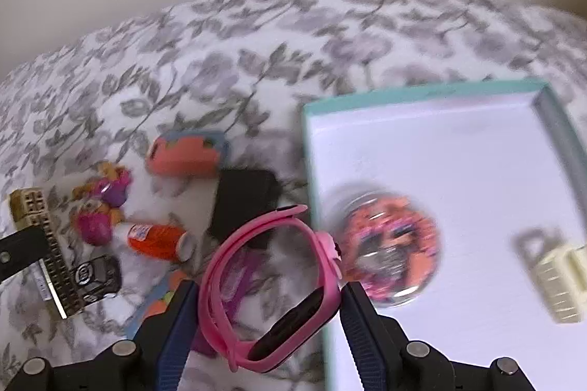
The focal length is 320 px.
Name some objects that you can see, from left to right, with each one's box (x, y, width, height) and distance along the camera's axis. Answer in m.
1. pink and purple figurine: [71, 161, 61, 85]; 0.240 m
2. small orange bottle: [114, 223, 82, 40]; 0.226 m
3. purple packet: [192, 248, 71, 109]; 0.215 m
4. round clear container: [335, 192, 105, 115]; 0.180 m

